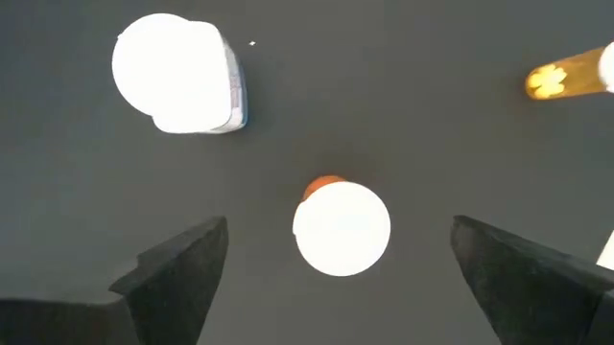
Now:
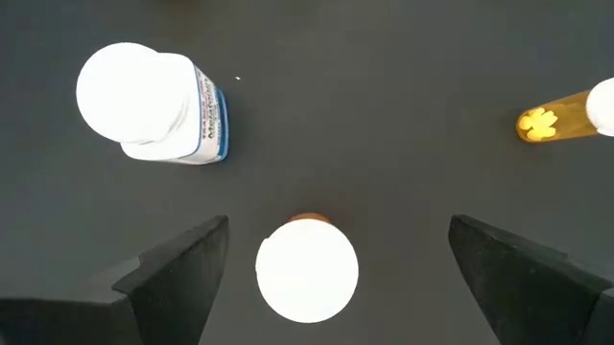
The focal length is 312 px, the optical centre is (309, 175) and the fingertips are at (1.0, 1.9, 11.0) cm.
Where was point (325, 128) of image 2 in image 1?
[341, 91]
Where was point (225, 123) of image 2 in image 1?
[244, 89]
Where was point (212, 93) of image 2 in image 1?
[233, 60]
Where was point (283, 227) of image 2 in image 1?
[314, 194]
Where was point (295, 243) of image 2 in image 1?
[331, 209]
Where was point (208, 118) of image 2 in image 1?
[234, 87]
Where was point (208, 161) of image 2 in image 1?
[231, 129]
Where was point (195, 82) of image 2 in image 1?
[223, 52]
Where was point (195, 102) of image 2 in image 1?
[224, 73]
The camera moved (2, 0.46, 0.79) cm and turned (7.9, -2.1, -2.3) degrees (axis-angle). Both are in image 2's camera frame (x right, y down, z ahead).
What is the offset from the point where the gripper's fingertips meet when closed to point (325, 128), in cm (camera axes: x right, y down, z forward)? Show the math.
Match in image 1: (341, 91)
Lens distortion: small
With the camera's turn undone = (341, 91) rotated by (-7.9, 2.1, 2.3) degrees = (354, 137)
Parallax in x = 354 - 325 = 29 px
Pixels from centre = 354 - 309 = 45 px
Depth = (focal length * move right - pixels from centre * move ahead) / parallax = (312 * 2 - 45 * 0.79) / 29 = (624 - 35.55) / 29 = 588.45 / 29 = 20.3 cm
Right of the camera = (x - centre x) * depth / focal length = (325 - 309) * 20.3 / 312 = 1.0 cm
Down from the camera = (y - centre y) * depth / focal length = (128 - 175) * 20.3 / 312 = -3.1 cm
Offset = (right, down, depth) - fingertips = (1.0, -3.1, 20.3) - (1.0, 1.9, 11.0) = (0.0, -5.0, 9.3) cm
Would the fingertips close on that exact spot? no
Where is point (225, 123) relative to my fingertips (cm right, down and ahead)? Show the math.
Match in image 1: (244, 89)
Lens distortion: small
With the camera's turn undone = (244, 89) rotated by (-7.9, 2.1, 2.3) degrees = (260, 132)
Parallax in x = 260 - 225 = 35 px
Pixels from centre = 260 - 309 = -49 px
Depth = (focal length * move right - pixels from centre * move ahead) / parallax = (312 * 2 - (-49) * 0.79) / 35 = (624 - (-38.71)) / 35 = 662.71 / 35 = 18.9 cm
Right of the camera = (x - centre x) * depth / focal length = (225 - 309) * 18.9 / 312 = -5.1 cm
Down from the camera = (y - centre y) * depth / focal length = (123 - 175) * 18.9 / 312 = -3.1 cm
Offset = (right, down, depth) - fingertips = (-5.1, -3.1, 18.9) - (1.0, 1.9, 11.0) = (-6.1, -5.0, 7.9) cm
Would the fingertips close on that exact spot? no
